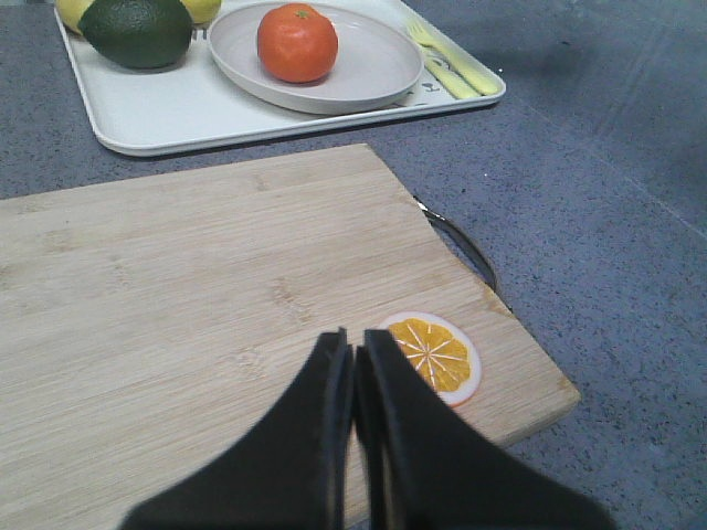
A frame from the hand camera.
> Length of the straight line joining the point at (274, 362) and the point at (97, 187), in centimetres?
My estimate is 16.9 centimetres.
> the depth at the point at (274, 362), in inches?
Somewhere near 10.6 inches.
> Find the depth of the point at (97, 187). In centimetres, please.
Its depth is about 34.1 centimetres.
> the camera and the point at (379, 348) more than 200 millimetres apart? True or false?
False.
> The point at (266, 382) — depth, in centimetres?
26.1 centimetres from the camera.
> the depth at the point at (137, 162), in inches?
The point at (137, 162) sits about 15.3 inches away.
